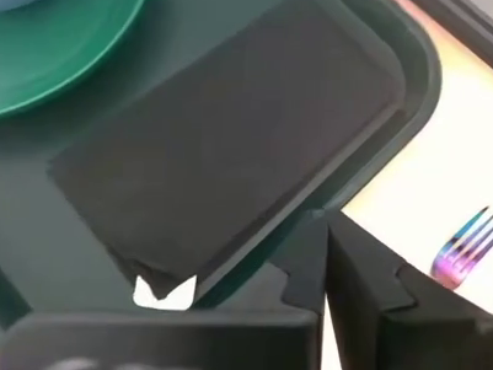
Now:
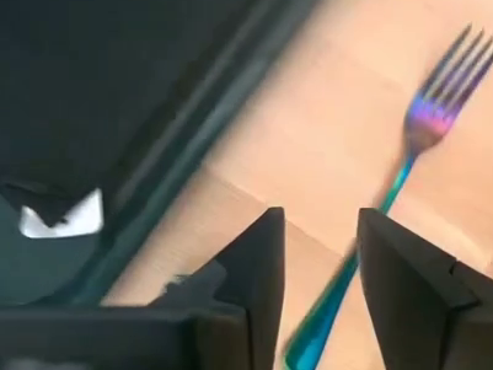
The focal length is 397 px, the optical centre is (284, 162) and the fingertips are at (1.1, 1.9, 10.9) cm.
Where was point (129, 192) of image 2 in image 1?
[212, 282]
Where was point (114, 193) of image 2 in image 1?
[203, 280]
